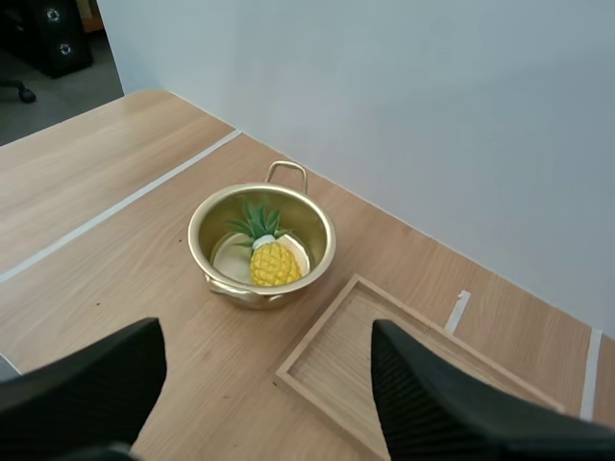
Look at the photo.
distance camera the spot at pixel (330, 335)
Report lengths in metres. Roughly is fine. about 0.42 metres
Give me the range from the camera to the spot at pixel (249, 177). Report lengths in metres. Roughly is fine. about 0.58 metres
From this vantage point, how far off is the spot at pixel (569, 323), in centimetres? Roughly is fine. about 48 centimetres
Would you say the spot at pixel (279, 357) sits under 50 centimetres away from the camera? yes
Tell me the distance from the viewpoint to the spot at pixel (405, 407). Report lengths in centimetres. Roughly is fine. about 8 centimetres
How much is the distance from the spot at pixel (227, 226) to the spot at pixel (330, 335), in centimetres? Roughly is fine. about 19 centimetres
